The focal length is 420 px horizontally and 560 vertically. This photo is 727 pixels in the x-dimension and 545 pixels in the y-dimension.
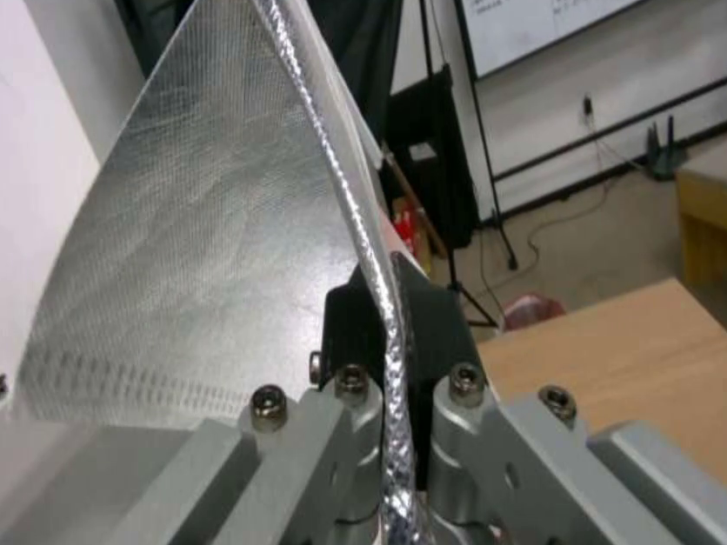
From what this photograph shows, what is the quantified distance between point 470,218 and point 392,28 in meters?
1.731

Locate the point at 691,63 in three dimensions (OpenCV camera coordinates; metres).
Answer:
(1.881, -0.899, 2.437)

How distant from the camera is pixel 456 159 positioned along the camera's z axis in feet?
8.558

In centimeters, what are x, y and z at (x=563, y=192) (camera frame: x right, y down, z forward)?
(127.3, -38.2, 270.4)

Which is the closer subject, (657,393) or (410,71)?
(657,393)

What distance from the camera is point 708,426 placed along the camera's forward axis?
48.6 centimetres

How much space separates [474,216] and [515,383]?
86.15 inches

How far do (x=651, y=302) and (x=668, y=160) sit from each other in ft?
7.633

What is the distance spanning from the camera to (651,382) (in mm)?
557

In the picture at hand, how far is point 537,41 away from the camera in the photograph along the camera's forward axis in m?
2.179

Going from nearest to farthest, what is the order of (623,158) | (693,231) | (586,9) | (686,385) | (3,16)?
(686,385) < (3,16) < (693,231) < (586,9) < (623,158)

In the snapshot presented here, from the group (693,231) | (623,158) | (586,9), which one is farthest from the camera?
(623,158)

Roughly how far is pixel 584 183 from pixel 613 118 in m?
0.324

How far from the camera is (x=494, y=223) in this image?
2.766 metres

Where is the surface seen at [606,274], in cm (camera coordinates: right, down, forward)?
(114.9, 0.6, 202.2)

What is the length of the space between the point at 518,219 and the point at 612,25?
96.2 cm

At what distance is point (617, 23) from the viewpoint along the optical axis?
7.855 ft

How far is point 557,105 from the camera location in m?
2.560

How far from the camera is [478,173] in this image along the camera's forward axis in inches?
105.53

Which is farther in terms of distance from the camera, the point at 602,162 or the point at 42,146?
the point at 602,162

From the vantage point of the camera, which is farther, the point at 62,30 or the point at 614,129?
the point at 614,129

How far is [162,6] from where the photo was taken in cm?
78.9

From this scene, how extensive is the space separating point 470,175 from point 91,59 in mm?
2241
